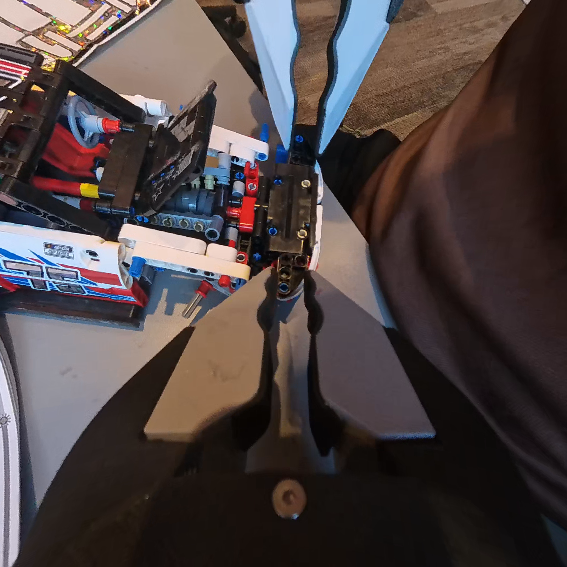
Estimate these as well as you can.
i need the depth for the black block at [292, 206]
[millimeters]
The black block at [292, 206] sits about 161 millimeters away.
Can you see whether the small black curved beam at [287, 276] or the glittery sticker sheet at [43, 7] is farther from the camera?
That would be the glittery sticker sheet.
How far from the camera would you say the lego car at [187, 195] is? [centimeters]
Somewhere near 16.2 centimeters.
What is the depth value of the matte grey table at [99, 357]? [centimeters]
It's 15.9 centimeters away.
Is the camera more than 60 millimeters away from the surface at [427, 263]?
Yes.
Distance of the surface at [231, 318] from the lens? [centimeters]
That's 9.9 centimeters.
